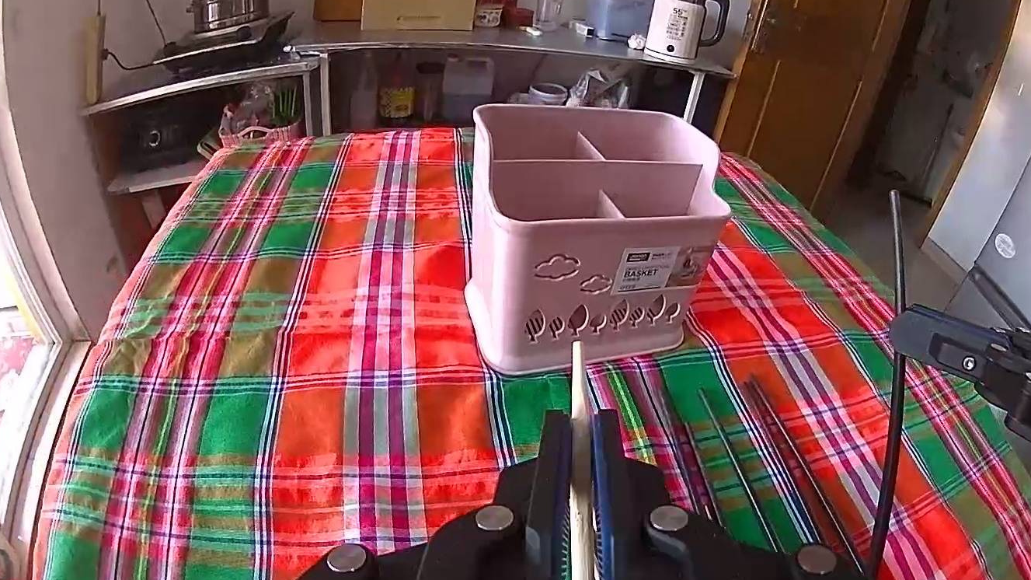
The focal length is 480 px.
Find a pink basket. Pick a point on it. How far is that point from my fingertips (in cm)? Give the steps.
Where the fingertips would meet: pixel (583, 425), depth ≈ 13.1 cm
Pink basket: pixel (590, 254), depth ≈ 25.8 cm
Forward = object depth − fingertip depth = 25.8 − 13.1 = 12.7 cm
Right of the fingertips ≈ 0.4 cm
Down from the fingertips ≈ -6.0 cm
Total distance = √(forward² + right² + down²) = √(12.7² + 0.4² + (-6.0)²) = 14.1 cm
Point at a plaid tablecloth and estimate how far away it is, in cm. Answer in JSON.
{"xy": [318, 379], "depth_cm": 25.5}
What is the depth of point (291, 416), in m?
0.231
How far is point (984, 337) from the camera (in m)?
0.137
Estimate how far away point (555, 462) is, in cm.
9.5
